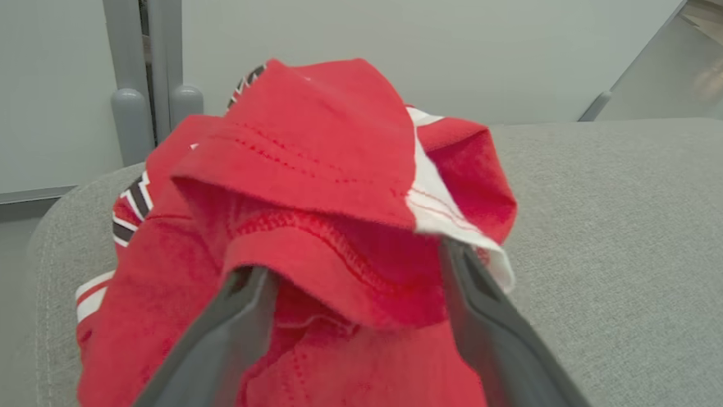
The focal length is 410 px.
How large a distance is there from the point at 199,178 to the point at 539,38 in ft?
2.601

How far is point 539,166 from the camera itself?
0.392m

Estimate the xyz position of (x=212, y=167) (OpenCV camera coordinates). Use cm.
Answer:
(-3.7, -0.9, 9.8)

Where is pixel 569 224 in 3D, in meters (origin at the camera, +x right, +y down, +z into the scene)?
(0.175, 0.018, 0.338)

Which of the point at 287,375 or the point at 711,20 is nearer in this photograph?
the point at 287,375

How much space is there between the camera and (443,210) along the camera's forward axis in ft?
0.352

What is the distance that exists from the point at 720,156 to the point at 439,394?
0.647 meters

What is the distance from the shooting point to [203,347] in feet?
0.233

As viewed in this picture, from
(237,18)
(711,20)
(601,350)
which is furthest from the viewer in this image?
(711,20)

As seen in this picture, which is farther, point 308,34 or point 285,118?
point 308,34

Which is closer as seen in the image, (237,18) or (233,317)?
(233,317)

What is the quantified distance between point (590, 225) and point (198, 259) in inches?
13.19

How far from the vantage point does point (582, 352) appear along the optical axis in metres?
0.248

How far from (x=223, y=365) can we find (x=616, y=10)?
3.114 ft

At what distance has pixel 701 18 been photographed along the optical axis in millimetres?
3450

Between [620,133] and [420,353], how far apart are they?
0.504 metres

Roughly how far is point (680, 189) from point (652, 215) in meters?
0.093

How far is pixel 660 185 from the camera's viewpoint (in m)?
0.433

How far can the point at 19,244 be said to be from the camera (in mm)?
561

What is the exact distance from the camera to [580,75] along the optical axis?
2.885 feet

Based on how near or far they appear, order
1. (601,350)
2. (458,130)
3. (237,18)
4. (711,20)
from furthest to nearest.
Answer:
(711,20)
(237,18)
(601,350)
(458,130)

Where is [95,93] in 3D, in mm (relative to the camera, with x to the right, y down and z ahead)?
(-326, -135, 486)

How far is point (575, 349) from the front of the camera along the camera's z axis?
24.9 cm
